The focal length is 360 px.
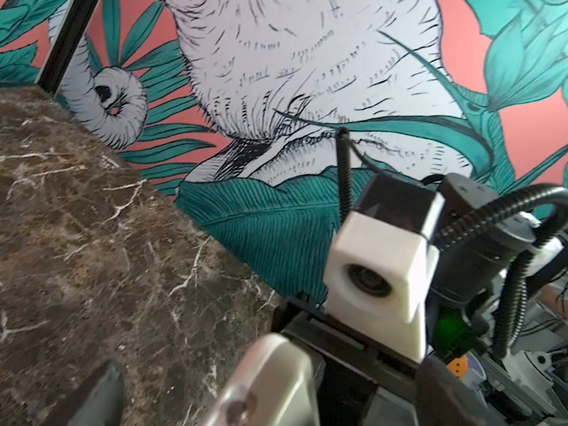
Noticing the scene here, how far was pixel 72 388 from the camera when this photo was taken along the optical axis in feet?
1.28

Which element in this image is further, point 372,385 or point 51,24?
point 51,24

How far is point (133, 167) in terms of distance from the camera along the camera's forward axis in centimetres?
80.8

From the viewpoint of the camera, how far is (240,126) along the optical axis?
2.409ft

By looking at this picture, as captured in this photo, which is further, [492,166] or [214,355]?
[492,166]

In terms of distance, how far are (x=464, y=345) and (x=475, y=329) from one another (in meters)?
0.01

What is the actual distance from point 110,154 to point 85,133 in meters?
0.07

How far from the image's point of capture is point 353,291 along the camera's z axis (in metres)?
0.15

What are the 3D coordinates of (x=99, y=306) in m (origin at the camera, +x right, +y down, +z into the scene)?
(-0.243, 0.112, 0.473)

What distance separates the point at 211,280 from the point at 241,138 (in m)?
0.28

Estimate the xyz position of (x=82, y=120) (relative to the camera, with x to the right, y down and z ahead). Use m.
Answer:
(-0.471, -0.203, 0.793)

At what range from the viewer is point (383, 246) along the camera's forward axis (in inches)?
5.35

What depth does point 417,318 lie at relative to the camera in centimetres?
16.1

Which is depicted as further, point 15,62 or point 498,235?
point 15,62

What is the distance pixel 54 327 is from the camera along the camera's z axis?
0.42 m

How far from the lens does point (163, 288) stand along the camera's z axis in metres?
0.57

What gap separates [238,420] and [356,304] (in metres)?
0.08

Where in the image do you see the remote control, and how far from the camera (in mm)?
(264, 416), 83 mm
